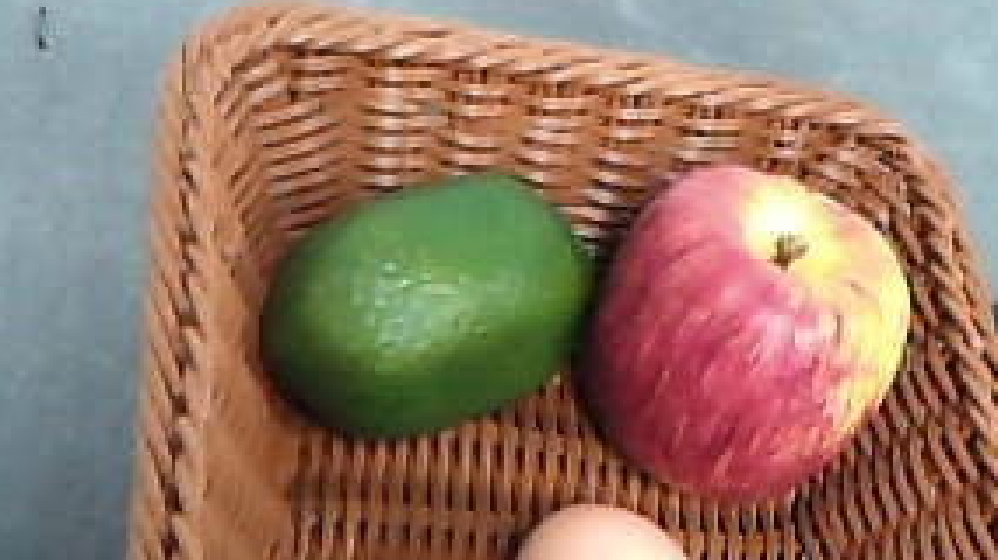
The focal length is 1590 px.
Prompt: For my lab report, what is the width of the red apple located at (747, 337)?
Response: 7 cm.

